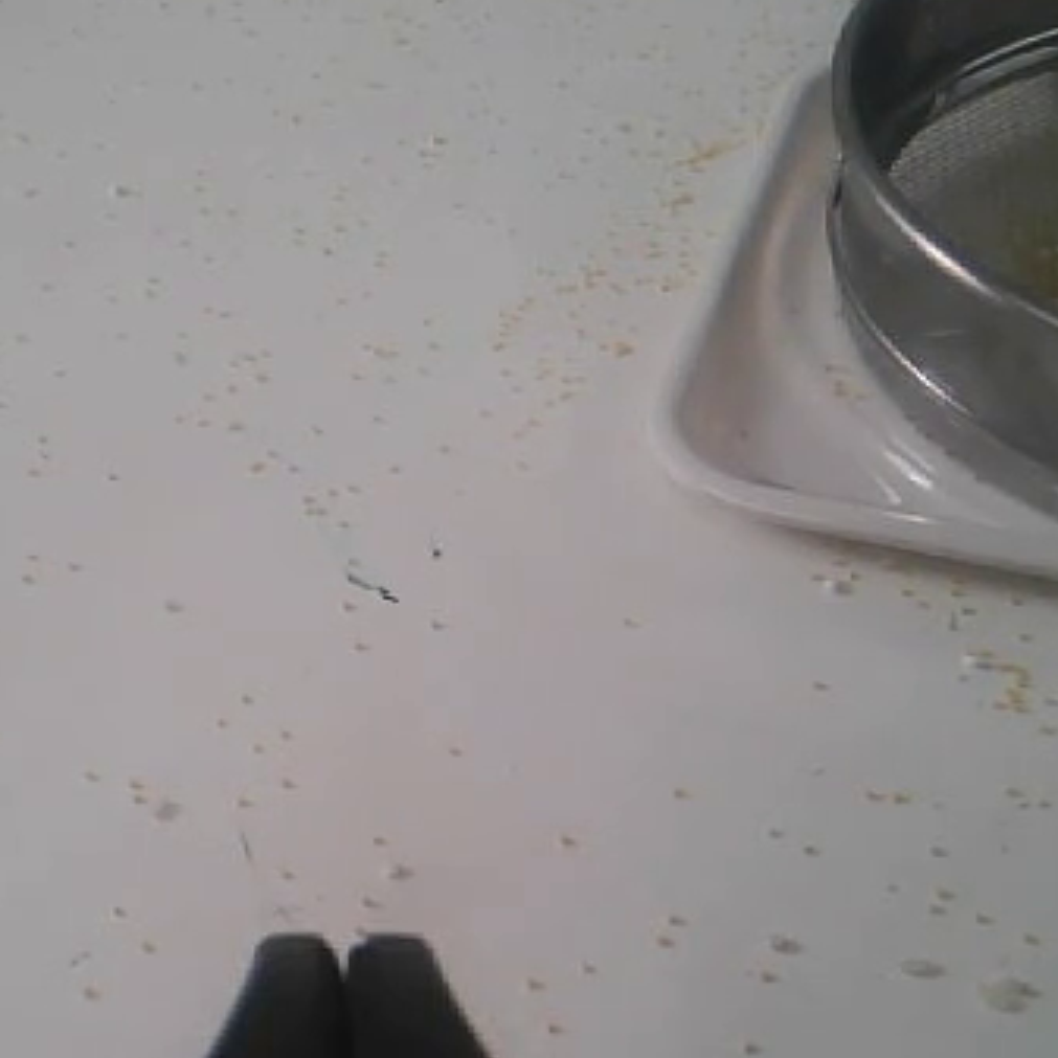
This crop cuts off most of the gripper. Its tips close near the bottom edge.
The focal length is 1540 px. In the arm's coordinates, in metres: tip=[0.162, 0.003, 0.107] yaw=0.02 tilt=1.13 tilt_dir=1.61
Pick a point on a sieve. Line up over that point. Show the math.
Sieve: pixel (1009, 86)
Spot straight below the gripper: below the image
Offset right in the image: about 0.172 m
Offset up in the image: about 0.320 m
Image right, in the arm's axes = (cos(yaw), sin(yaw)) = (cos(0.02), sin(0.02)) = (1.000, 0.020)
Image up, in the arm's axes = (-sin(yaw), cos(yaw)) = (-0.020, 1.000)
Move = offset right * image right + offset up * image up = 0.172 * (1.000, 0.020) + 0.320 * (-0.020, 1.000) = (0.166, 0.323) m
New position = tip + move = (0.162, 0.003) + (0.166, 0.323) = (0.328, 0.326) m
Length of the move = sqrt(0.166^2 + 0.323^2) = 0.363 m
Lined up already (within 0.02 m)? 0.363 >= 0.02, so no
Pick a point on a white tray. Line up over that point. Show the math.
White tray: pixel (780, 425)
Spot straight below the gripper: below the image
Offset right in the image: about 0.096 m
Offset up in the image: about 0.213 m
Image right, in the arm's axes = (cos(yaw), sin(yaw)) = (cos(0.02), sin(0.02)) = (1.000, 0.020)
Image up, in the arm's axes = (-sin(yaw), cos(yaw)) = (-0.020, 1.000)
Move = offset right * image right + offset up * image up = 0.096 * (1.000, 0.020) + 0.213 * (-0.020, 1.000) = (0.092, 0.215) m
New position = tip + move = (0.162, 0.003) + (0.092, 0.215) = (0.254, 0.218) m
Length of the move = sqrt(0.092^2 + 0.215^2) = 0.234 m
Lined up already (within 0.02 m)? 0.234 >= 0.02, so no
